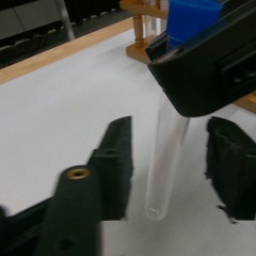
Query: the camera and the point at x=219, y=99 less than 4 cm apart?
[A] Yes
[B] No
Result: B
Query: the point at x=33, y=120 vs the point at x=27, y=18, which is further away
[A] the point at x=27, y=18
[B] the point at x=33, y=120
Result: A
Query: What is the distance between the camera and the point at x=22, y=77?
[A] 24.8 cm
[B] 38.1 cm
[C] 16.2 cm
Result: B
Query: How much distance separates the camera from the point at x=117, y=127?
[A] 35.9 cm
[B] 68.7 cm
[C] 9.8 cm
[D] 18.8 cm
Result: C
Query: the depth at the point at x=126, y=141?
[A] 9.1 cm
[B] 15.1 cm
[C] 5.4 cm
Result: A
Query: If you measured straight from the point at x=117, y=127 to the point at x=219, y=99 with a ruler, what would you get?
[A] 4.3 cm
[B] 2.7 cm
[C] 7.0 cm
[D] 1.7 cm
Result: A
